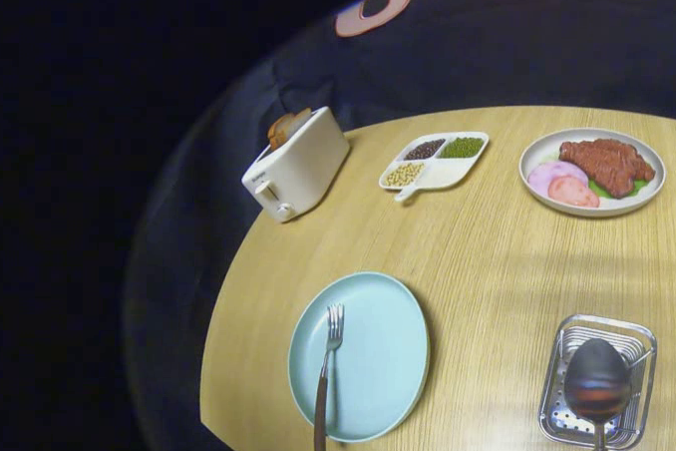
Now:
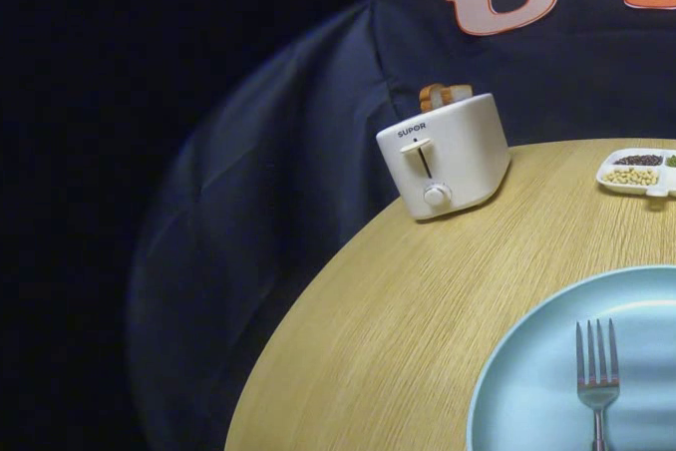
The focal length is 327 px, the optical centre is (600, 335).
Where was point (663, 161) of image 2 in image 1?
[439, 150]
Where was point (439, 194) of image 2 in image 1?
[285, 210]
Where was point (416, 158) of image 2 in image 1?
[266, 191]
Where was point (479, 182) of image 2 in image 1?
[309, 194]
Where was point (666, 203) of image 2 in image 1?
[417, 197]
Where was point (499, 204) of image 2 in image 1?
[326, 203]
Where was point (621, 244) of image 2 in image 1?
[371, 243]
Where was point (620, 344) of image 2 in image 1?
[344, 318]
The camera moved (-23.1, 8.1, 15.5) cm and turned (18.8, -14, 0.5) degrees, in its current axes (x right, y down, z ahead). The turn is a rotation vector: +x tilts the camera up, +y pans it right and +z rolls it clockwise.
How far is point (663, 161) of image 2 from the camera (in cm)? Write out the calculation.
Same point in image 1: (439, 150)
Lens distortion: too large to triangulate
Depth ≈ 38.6 cm
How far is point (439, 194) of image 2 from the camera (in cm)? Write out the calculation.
Same point in image 1: (285, 210)
Lens distortion: too large to triangulate
Depth ≈ 31.1 cm
